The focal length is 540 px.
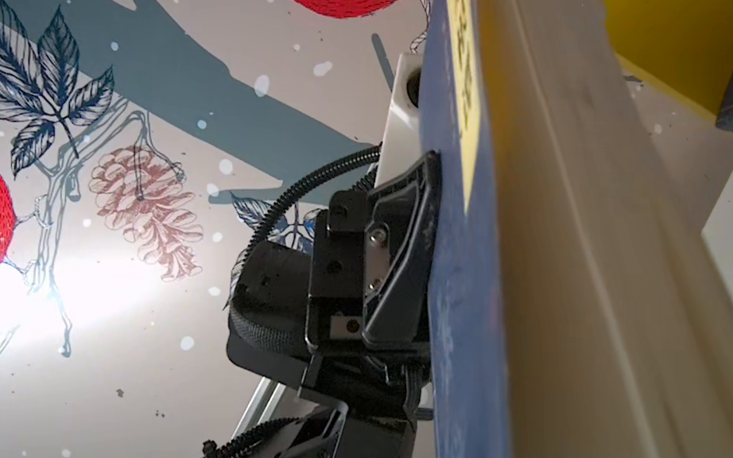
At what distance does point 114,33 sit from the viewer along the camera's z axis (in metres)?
0.729

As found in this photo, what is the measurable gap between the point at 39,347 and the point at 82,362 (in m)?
0.053

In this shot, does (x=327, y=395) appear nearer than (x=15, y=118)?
Yes

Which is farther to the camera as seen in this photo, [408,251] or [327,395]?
[327,395]

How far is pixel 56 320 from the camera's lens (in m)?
0.751

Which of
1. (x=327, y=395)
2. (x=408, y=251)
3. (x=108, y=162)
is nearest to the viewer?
(x=408, y=251)

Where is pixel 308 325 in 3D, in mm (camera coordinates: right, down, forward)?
(-23, 40, 248)

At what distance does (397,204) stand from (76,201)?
62.2cm

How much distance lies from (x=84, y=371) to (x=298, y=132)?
0.381 meters

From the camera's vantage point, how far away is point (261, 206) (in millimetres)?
711

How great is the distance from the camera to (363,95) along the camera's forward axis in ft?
2.251

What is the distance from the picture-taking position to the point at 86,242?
2.438 feet

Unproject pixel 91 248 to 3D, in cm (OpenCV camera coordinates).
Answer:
(-32.2, 2.3, 74.2)

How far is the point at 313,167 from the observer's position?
2.291ft

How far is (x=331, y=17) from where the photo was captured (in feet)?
2.260

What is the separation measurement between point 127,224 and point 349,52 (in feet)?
1.103

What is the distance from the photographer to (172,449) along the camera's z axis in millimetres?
735

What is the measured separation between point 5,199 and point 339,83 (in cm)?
42.1

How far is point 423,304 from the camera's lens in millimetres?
212

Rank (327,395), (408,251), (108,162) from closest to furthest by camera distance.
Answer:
(408,251) < (327,395) < (108,162)

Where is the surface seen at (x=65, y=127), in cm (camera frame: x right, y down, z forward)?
(-34.8, -11.4, 74.2)

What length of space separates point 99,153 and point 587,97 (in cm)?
74.2
